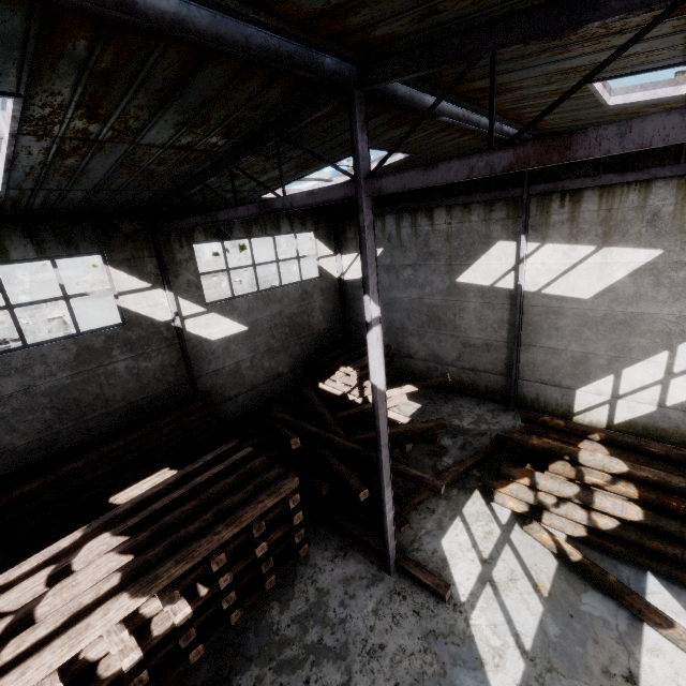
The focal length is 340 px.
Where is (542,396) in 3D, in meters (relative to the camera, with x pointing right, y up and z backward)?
(6.84, -1.82, -11.73)

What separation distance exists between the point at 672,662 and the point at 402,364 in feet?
36.5

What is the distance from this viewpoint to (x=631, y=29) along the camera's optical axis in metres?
3.52

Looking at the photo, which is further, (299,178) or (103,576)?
(299,178)

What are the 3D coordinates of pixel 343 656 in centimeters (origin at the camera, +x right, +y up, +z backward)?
(1, -530, -580)

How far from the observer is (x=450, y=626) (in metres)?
6.07

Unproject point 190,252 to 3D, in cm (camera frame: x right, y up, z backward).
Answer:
(-490, 291, -1101)

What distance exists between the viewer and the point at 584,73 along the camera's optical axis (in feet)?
15.6

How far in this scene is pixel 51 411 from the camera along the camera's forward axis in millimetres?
8969

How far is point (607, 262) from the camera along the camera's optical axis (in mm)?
9500

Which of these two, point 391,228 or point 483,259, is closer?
point 483,259

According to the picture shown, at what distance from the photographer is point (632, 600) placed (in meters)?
5.91

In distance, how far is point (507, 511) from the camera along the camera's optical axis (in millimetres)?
8250

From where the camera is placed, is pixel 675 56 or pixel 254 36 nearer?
pixel 254 36

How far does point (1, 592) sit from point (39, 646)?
155 centimetres

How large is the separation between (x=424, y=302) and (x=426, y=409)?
4.20 m

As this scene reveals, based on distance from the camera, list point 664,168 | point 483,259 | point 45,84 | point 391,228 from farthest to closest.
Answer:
1. point 391,228
2. point 483,259
3. point 664,168
4. point 45,84

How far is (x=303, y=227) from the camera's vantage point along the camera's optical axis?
14281mm

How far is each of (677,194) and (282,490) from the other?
11401 mm

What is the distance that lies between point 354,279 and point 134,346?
925cm

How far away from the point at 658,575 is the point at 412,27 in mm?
9750

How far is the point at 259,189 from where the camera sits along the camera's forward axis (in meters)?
9.99

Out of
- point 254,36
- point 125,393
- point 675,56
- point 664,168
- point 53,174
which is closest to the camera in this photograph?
point 254,36
